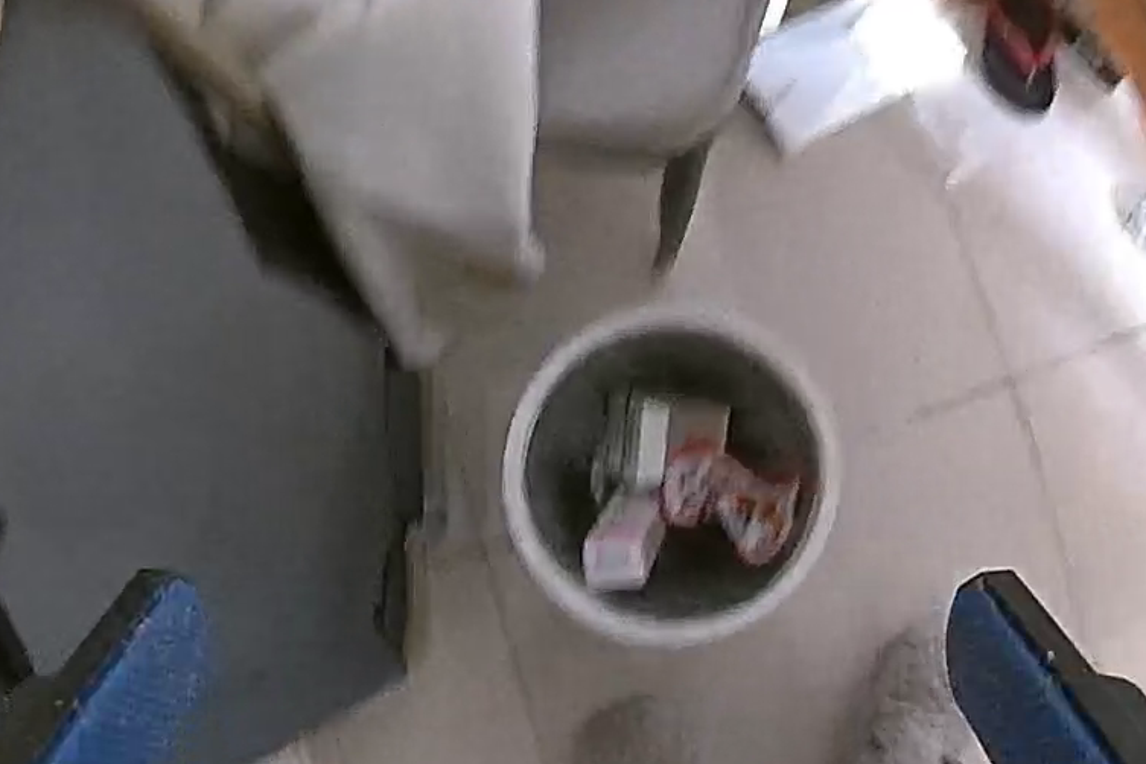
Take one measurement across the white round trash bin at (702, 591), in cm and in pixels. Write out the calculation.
Actual span ~ 25.2 cm
Edges: (669, 308), (669, 647)
Apparent span = 647 - 308 = 339 px
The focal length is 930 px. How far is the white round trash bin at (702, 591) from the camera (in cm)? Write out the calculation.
Depth = focal length * actual span / apparent span = 930 * 25.2 / 339 = 69.1 cm
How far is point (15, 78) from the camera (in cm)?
31.9
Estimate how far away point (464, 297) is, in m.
0.903
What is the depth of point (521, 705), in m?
0.877
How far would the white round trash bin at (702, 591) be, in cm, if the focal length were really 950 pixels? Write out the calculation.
Depth = focal length * actual span / apparent span = 950 * 25.2 / 339 = 70.6 cm
